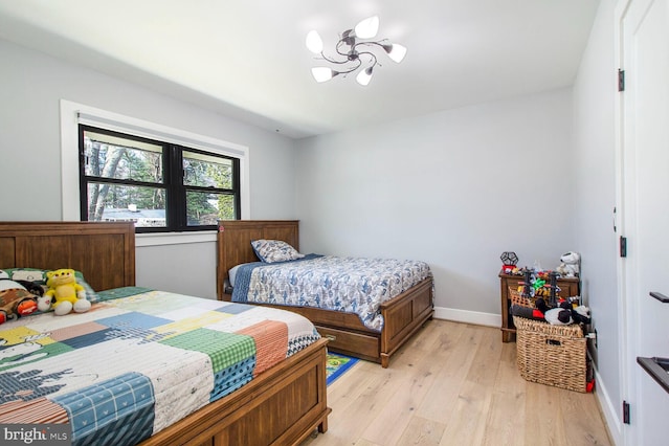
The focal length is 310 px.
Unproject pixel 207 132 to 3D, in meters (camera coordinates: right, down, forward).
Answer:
(-1.45, -1.04, 3.57)

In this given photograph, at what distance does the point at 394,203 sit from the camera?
404 centimetres

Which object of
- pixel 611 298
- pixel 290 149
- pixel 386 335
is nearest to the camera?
pixel 611 298

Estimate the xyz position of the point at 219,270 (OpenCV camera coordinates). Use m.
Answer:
(-1.34, 0.55, 3.62)

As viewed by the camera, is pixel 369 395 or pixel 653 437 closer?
pixel 653 437

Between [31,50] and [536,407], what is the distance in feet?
14.1

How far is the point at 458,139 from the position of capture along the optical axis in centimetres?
364

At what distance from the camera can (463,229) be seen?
11.9 ft

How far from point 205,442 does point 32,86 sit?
2.79 meters

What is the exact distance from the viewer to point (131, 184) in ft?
9.66

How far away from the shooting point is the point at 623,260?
1.49 m

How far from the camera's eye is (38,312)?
179 centimetres

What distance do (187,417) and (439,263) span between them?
3.23 m

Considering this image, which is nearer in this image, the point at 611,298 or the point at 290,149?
the point at 611,298

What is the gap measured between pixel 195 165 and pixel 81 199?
46.3 inches

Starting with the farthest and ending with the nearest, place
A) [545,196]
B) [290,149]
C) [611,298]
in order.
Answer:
[290,149] → [545,196] → [611,298]

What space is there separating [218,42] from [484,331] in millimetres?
3642

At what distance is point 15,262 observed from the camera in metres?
2.09

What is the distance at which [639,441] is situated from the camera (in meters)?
1.33

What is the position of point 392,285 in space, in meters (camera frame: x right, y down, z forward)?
(0.52, 0.56, 2.81)

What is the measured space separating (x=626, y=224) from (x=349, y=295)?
1.90 metres

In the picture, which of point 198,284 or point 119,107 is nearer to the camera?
point 119,107

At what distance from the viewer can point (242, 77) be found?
279cm
